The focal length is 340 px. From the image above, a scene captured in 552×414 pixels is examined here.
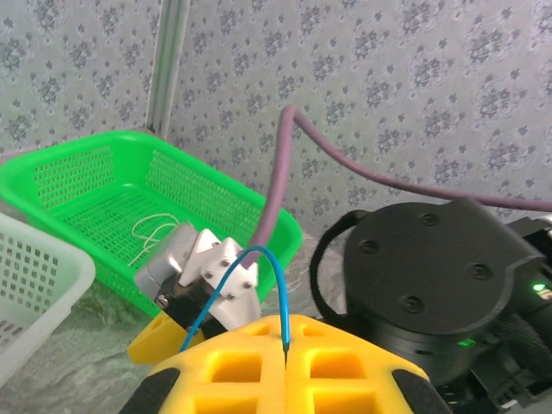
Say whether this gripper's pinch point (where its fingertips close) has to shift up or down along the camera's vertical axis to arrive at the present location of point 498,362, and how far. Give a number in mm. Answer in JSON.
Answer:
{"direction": "down", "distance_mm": 38}

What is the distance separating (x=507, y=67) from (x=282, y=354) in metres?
0.61

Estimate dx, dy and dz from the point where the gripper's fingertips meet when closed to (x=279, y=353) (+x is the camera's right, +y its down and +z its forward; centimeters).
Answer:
(-0.2, -0.5, -2.4)

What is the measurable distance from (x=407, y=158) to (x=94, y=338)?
0.56 meters

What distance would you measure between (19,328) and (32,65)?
44.4 centimetres

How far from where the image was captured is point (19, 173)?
435 mm

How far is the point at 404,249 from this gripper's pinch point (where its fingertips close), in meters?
0.06

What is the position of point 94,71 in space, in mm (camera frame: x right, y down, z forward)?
(-369, -271, 666)

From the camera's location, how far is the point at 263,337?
0.08 meters

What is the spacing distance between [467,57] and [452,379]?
1.747ft

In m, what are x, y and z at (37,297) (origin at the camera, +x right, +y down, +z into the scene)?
(-0.267, 0.100, 0.368)

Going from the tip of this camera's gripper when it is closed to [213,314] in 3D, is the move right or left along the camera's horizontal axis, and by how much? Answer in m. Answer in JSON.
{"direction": "left", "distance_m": 0.031}

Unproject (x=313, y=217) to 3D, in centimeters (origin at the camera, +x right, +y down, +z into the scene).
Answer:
(7.5, 2.3, 76.4)

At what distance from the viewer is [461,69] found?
534 mm

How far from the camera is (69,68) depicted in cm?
62.2

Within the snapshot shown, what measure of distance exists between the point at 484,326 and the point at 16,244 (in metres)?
0.42

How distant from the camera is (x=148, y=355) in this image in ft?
0.79

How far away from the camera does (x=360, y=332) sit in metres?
0.12

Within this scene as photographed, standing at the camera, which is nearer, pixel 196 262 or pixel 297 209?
pixel 196 262

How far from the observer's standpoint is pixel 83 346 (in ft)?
1.25

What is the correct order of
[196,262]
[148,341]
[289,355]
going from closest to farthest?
[289,355] < [196,262] < [148,341]

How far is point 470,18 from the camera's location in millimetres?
506

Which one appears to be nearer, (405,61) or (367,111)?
(405,61)

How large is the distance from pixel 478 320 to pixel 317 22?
63.0 centimetres

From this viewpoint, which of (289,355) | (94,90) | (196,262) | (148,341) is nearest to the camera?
(289,355)

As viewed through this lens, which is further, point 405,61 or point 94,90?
point 94,90

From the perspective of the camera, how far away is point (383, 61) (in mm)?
584
